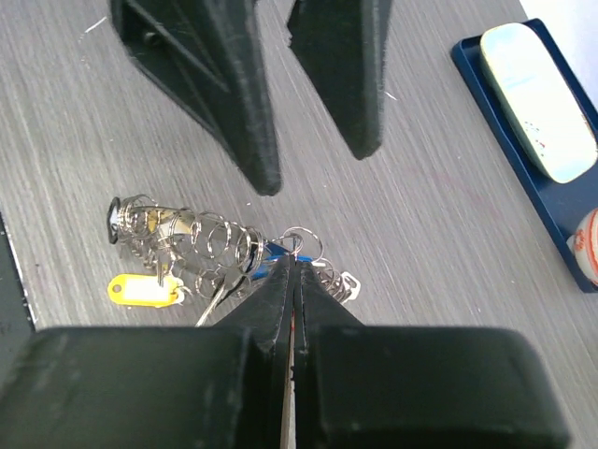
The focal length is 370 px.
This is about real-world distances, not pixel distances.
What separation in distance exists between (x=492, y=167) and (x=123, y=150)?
0.405 m

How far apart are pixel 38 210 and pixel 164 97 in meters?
0.133

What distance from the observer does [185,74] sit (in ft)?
0.424

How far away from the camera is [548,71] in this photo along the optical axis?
49.8cm

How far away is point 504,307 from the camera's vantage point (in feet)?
1.295

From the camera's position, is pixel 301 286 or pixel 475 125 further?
pixel 475 125

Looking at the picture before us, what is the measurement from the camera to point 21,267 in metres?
0.246

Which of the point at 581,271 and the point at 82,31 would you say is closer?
the point at 82,31

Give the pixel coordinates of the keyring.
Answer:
[216,238]

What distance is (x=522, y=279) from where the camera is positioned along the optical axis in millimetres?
416

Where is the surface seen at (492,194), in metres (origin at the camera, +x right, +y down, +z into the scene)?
(0.228, -0.035, 0.431)

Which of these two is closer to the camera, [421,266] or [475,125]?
[421,266]

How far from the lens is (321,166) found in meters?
0.354

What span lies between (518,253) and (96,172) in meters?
0.440

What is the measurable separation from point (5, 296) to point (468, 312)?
39.6 cm

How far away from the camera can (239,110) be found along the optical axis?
11.4 cm

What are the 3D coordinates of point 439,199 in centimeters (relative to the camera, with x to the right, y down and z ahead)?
(15.2, -2.6, 39.8)

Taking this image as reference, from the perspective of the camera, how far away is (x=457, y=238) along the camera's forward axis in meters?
0.394
